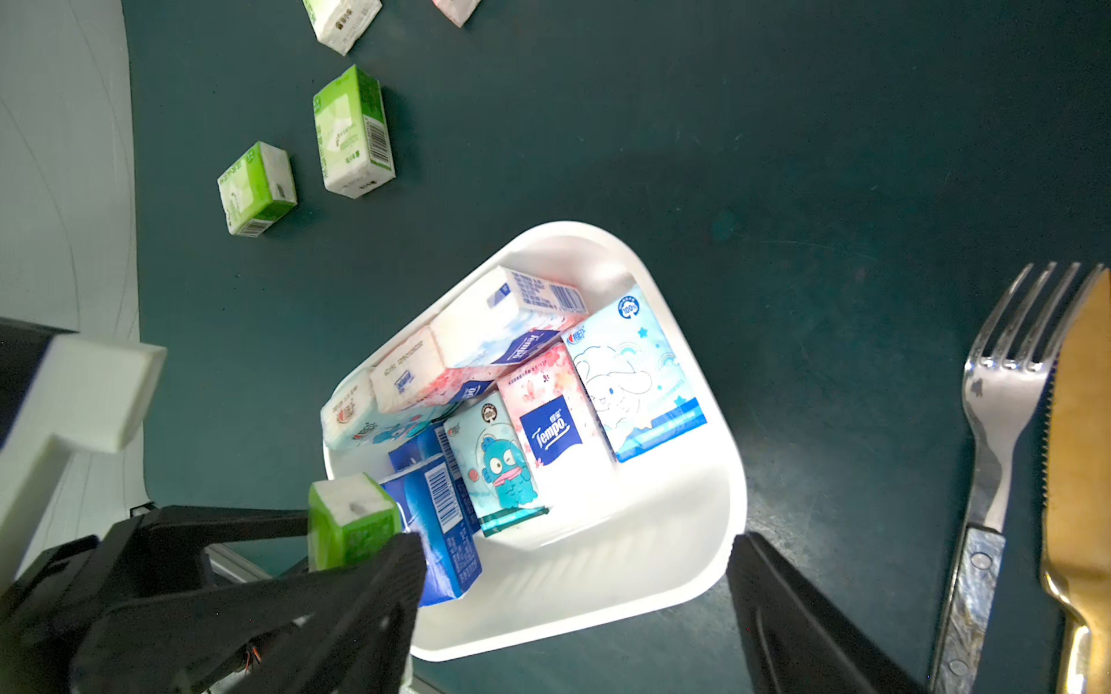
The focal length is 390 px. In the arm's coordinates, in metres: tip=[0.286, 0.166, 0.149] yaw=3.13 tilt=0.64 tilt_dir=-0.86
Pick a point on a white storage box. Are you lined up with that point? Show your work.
White storage box: at (576, 569)
Going straight down, the gripper lands at: (674, 447)
Offset right in the image ~ -0.054 m
Offset up in the image ~ -0.073 m
Image right, in the arm's axes = (cos(yaw), sin(yaw)) = (cos(3.13), sin(3.13)) = (-1.000, 0.012)
Image up, in the arm's axes = (-sin(yaw), cos(yaw)) = (-0.012, -1.000)
Move = offset right * image right + offset up * image up = -0.054 * (-1.000, 0.012) + (-0.073) * (-0.012, -1.000) = (0.055, 0.072) m
Goal = tip + move = (0.286, 0.166) + (0.055, 0.072) = (0.341, 0.238) m
Distance to move = sqrt(0.055**2 + 0.072**2) = 0.091 m
Lined up (within 0.02 m)? 0.091 >= 0.02, so no
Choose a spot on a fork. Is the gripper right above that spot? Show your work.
Fork: at (1004, 384)
Going straight down, the gripper lands at: (674, 447)
Offset right in the image ~ 0.132 m
Offset up in the image ~ 0.037 m
Image right, in the arm's axes = (cos(yaw), sin(yaw)) = (cos(3.13), sin(3.13)) = (-1.000, 0.012)
Image up, in the arm's axes = (-sin(yaw), cos(yaw)) = (-0.012, -1.000)
Move = offset right * image right + offset up * image up = 0.132 * (-1.000, 0.012) + 0.037 * (-0.012, -1.000) = (-0.132, -0.035) m
Goal = tip + move = (0.286, 0.166) + (-0.132, -0.035) = (0.154, 0.131) m
Distance to move = sqrt((-0.132)**2 + (-0.035)**2) = 0.137 m
Lined up (within 0.02 m)? 0.137 >= 0.02, so no
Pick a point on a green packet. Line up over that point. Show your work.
Green packet: at (256, 181)
Going straight down, the gripper lands at: (674, 447)
Offset right in the image ~ -0.372 m
Offset up in the image ~ 0.187 m
Image right, in the arm's axes = (cos(yaw), sin(yaw)) = (cos(3.13), sin(3.13)) = (-1.000, 0.012)
Image up, in the arm's axes = (-sin(yaw), cos(yaw)) = (-0.012, -1.000)
Move = offset right * image right + offset up * image up = -0.372 * (-1.000, 0.012) + 0.187 * (-0.012, -1.000) = (0.370, -0.191) m
Goal = tip + move = (0.286, 0.166) + (0.370, -0.191) = (0.656, -0.025) m
Distance to move = sqrt(0.370**2 + (-0.191)**2) = 0.416 m
Lined up already (within 0.02 m)? 0.416 >= 0.02, so no
